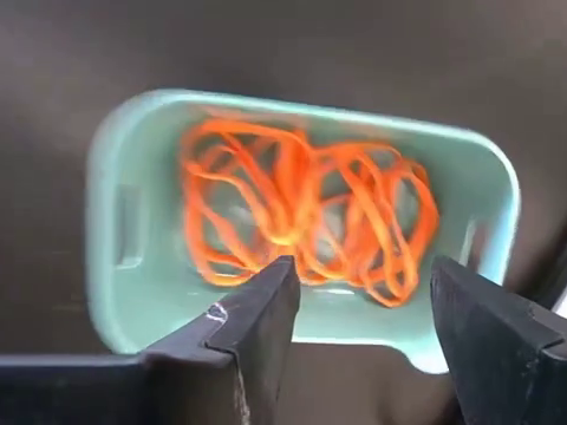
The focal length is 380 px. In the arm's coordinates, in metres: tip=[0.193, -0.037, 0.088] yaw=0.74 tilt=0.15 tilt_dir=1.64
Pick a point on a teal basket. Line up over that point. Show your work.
Teal basket: pixel (300, 220)
Where the gripper would land: (340, 210)
Gap right in the picture ≈ -0.020 m
Gap up in the picture ≈ -0.001 m
Picture right, in the arm's axes = (cos(yaw), sin(yaw)) = (cos(0.74), sin(0.74)) = (0.738, 0.674)
Picture up, in the arm's axes = (-sin(yaw), cos(yaw)) = (-0.674, 0.738)
Move = gap right × picture right + gap up × picture up = -0.020 × (0.738, 0.674) + (-0.001) × (-0.674, 0.738) = (-0.014, -0.014) m
New position = tip + move = (0.193, -0.037) + (-0.014, -0.014) = (0.179, -0.051) m
Length of the move = √((-0.014)² + (-0.014)²) = 0.01980 m
Lined up to begin with (within 0.02 m)? 0.01980 < 0.02, so yes
